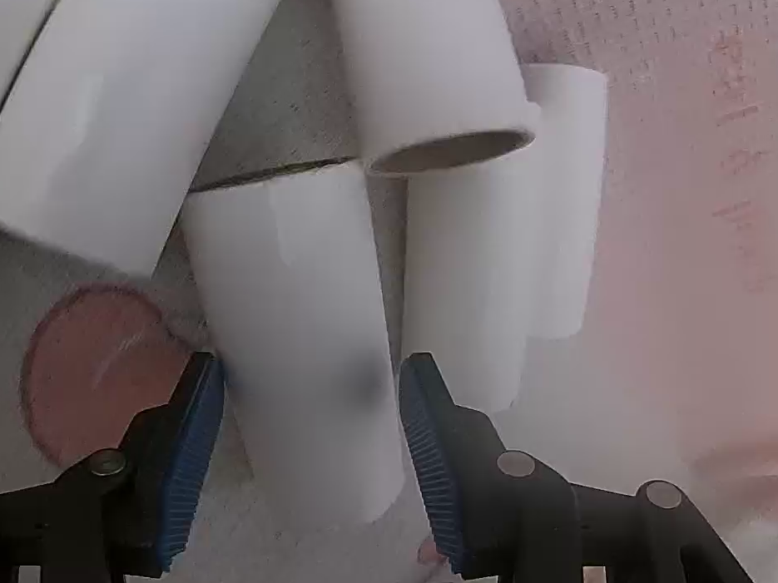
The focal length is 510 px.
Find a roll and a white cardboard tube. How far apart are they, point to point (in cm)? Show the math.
Roll: at (280, 247), depth ≈ 10.5 cm
White cardboard tube: at (132, 71), depth ≈ 8.1 cm
Gap in the image plane ≈ 3.9 cm
Depth gap = 10.5 - 8.1 = 2.4 cm
Distance = √(gap in the image plane² + depth gap²) = √(3.9² + 2.4²) = 4.6 cm
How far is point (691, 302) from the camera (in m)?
0.280
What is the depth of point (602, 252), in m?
0.246
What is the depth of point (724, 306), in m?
0.277
